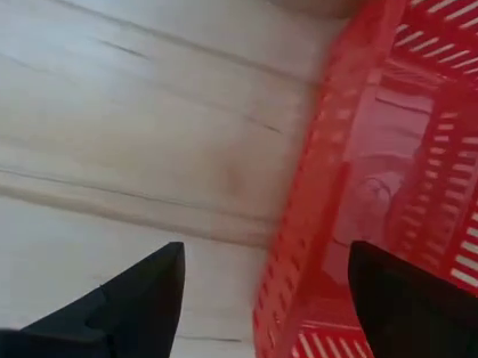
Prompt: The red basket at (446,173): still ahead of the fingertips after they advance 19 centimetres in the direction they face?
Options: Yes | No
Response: No

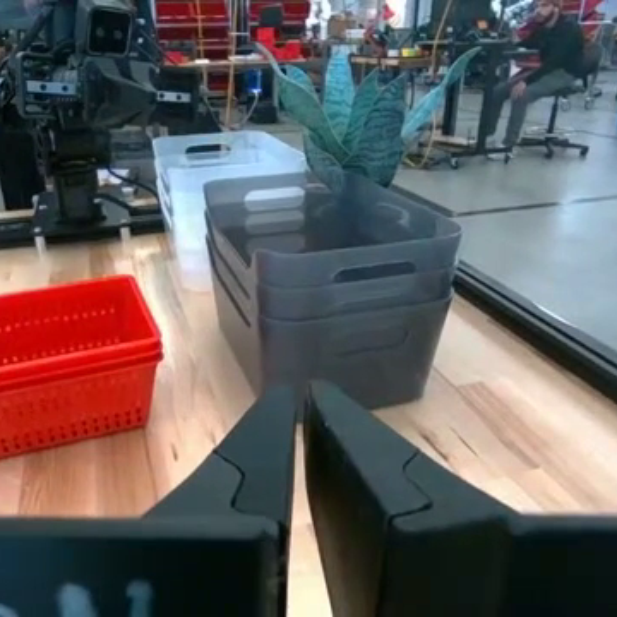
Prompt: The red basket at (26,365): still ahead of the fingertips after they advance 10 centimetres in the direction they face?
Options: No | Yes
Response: Yes

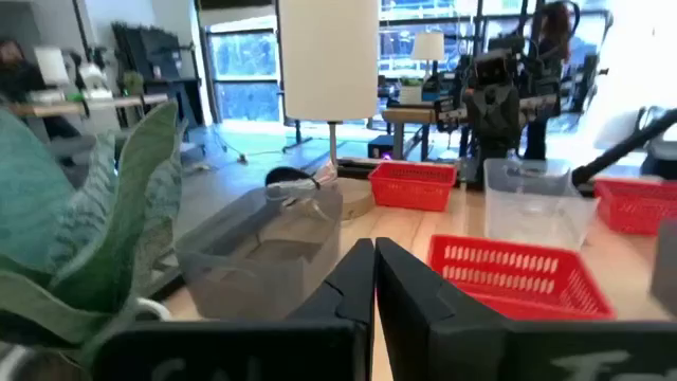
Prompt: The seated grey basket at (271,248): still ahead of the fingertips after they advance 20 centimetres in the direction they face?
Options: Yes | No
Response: Yes

